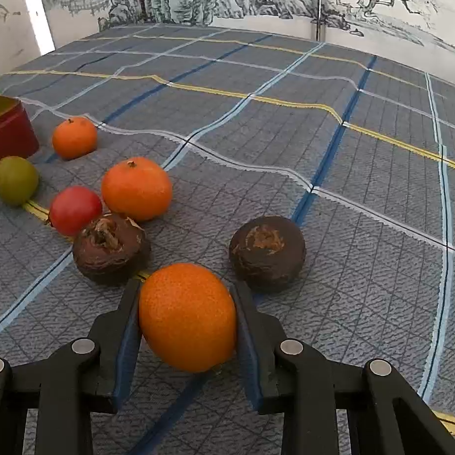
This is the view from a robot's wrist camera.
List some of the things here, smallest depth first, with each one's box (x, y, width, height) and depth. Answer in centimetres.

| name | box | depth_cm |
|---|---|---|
| brown water chestnut | [229, 216, 77, 76] | 13.2 |
| brown water chestnut | [73, 213, 78, 72] | 14.1 |
| red cherry tomato | [48, 186, 54, 51] | 16.2 |

